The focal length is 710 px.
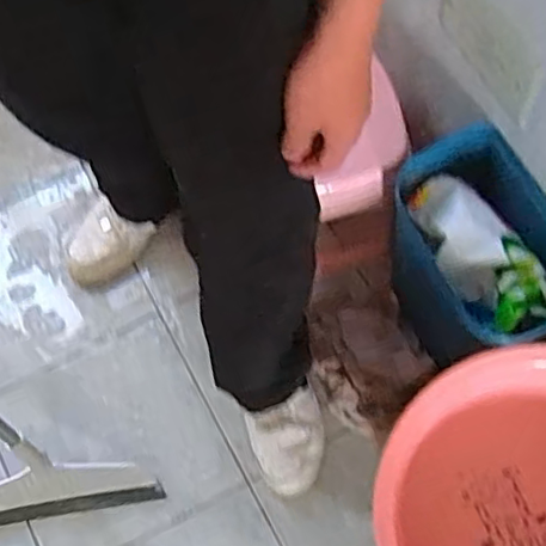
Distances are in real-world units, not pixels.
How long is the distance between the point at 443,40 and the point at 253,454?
581 millimetres

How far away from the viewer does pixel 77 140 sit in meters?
0.766

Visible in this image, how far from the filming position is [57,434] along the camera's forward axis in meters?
1.006

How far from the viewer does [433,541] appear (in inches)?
32.99

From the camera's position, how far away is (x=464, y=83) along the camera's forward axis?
2.918 feet

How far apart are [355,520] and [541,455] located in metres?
0.263

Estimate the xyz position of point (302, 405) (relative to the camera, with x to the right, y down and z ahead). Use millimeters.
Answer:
(42, 183, 962)

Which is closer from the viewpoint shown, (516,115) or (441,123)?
(516,115)

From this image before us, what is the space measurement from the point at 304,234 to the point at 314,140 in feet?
0.564

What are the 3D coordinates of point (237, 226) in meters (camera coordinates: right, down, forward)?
(-0.033, -0.041, 0.697)

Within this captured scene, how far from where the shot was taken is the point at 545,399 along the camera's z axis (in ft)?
2.763

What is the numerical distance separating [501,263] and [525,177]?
10.1 cm

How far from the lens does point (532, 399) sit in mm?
846

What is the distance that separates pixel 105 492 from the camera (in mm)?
971

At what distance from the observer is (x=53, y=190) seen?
3.976ft

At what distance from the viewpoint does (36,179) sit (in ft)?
4.004

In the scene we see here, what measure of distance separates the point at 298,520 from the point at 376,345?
26.4 cm

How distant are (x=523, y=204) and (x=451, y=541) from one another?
416 millimetres

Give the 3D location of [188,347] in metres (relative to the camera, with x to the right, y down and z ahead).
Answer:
(-0.126, 0.113, 1.065)
